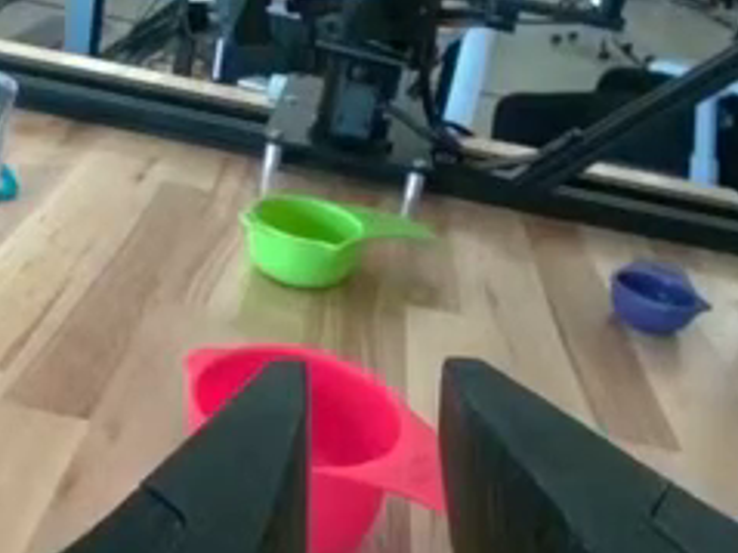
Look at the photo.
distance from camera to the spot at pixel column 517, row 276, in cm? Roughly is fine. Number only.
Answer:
64
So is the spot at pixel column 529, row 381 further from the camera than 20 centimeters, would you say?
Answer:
yes
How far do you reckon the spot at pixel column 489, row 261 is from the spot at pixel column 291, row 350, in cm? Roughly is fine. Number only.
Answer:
28
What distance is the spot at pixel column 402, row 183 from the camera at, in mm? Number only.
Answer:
744
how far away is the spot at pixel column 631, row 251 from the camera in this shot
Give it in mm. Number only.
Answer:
734
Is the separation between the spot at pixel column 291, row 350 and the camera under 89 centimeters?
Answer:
yes
